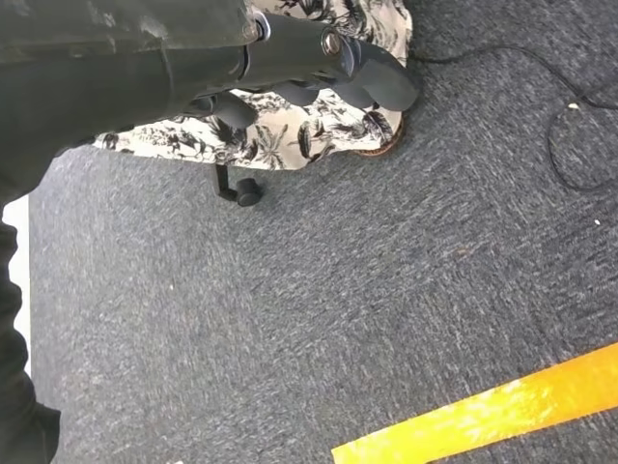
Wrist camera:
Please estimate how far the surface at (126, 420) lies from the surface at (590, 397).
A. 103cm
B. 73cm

A

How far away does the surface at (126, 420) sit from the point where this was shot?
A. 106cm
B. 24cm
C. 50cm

A

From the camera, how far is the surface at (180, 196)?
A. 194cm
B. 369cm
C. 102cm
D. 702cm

C

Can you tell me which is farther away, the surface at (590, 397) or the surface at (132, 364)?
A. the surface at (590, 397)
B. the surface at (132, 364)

B

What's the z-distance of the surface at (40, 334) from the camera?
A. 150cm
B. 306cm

A

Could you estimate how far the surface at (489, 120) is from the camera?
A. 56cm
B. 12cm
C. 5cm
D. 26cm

A

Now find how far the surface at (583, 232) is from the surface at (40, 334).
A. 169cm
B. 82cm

A

